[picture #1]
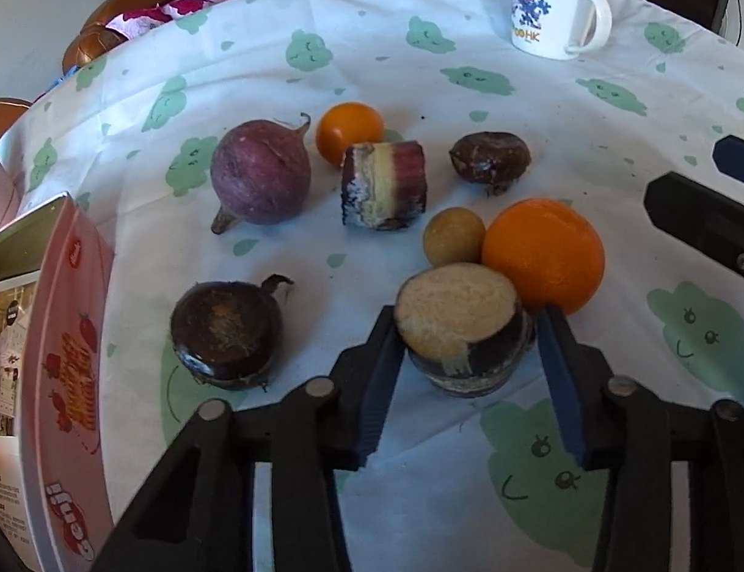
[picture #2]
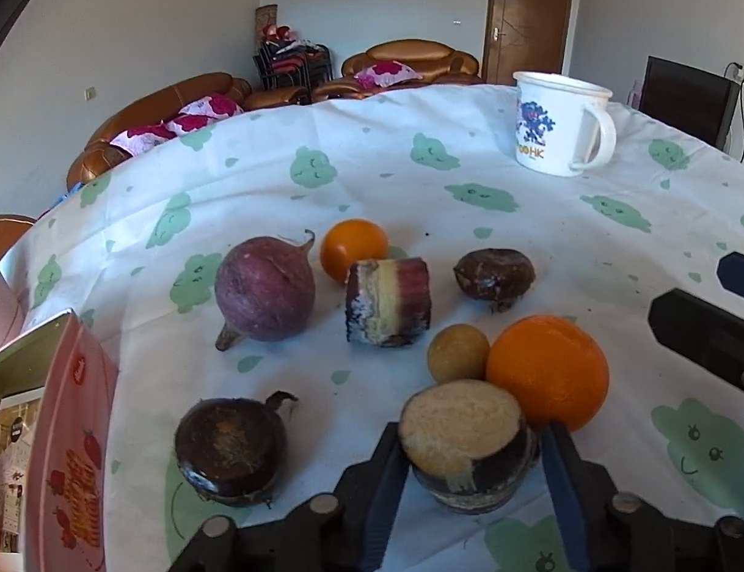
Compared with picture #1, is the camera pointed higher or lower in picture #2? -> higher
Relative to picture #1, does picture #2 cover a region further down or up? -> up
